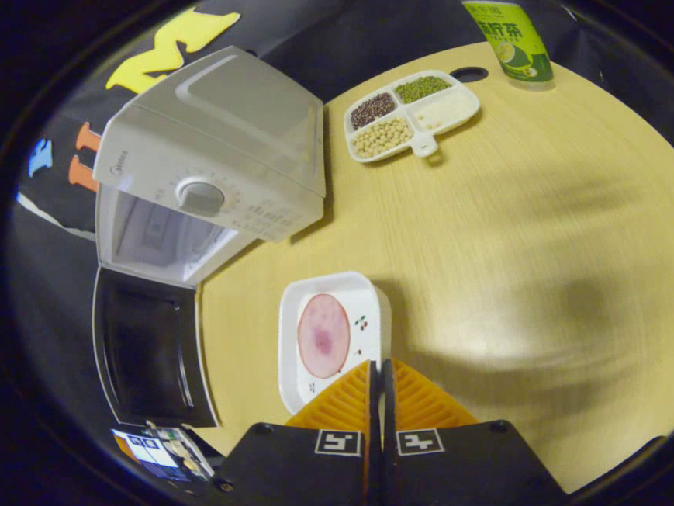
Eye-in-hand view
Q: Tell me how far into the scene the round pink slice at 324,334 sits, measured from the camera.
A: Roughly 186 mm from the viewpoint.
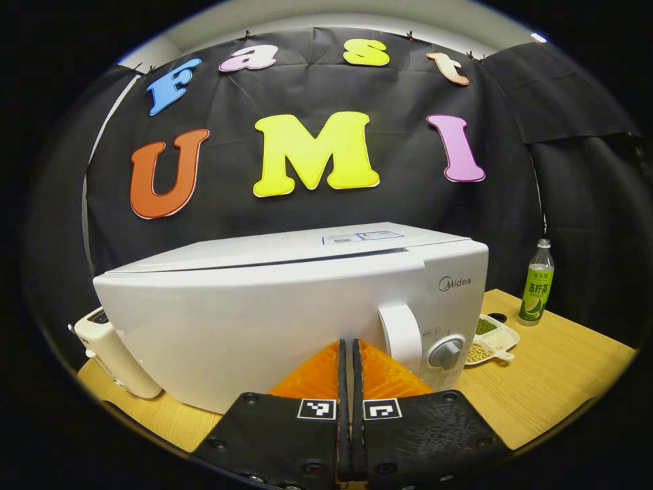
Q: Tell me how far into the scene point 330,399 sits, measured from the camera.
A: Roughly 75 mm from the viewpoint.
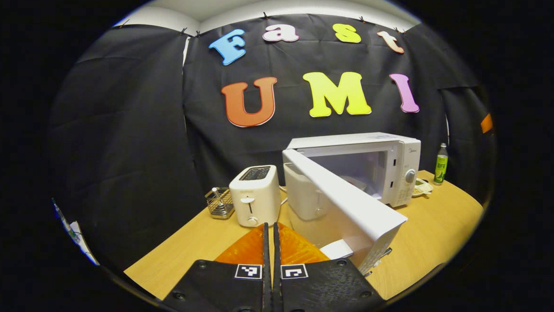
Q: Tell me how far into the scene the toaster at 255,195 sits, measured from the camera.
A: Roughly 392 mm from the viewpoint.
